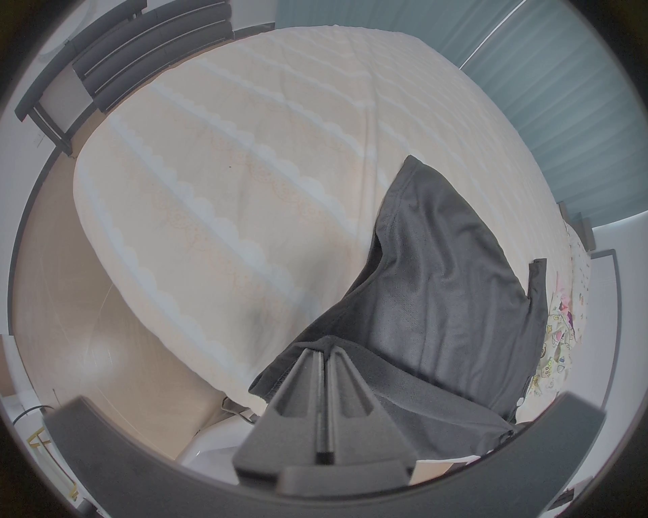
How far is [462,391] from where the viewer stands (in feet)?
0.478

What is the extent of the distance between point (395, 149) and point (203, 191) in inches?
8.33

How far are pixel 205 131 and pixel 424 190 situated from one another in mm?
244

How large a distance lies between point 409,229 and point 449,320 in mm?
107

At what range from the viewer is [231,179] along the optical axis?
0.442ft

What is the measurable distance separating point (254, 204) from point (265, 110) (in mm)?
124

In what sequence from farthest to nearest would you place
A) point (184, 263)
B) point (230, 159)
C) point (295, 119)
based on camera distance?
point (295, 119)
point (230, 159)
point (184, 263)

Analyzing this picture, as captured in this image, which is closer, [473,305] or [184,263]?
[184,263]

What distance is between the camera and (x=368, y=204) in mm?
158

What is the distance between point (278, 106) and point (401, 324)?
0.266 m

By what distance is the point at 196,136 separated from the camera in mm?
132

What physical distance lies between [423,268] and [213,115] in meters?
0.276

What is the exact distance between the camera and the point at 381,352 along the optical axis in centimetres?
13.7

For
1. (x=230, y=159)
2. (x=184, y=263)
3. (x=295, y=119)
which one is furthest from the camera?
(x=295, y=119)

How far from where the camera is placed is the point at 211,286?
119 mm

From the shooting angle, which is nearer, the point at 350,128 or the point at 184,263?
the point at 184,263

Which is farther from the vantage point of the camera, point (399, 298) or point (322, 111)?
point (322, 111)

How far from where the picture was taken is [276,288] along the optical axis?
0.130m

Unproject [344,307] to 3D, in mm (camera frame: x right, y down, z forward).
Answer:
(16, 36, 128)

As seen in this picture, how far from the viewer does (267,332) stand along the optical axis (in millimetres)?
124

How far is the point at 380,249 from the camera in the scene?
147mm

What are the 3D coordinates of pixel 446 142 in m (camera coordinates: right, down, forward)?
(0.199, -0.189, 0.214)

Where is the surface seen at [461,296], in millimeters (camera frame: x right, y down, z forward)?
(156, 43, 165)
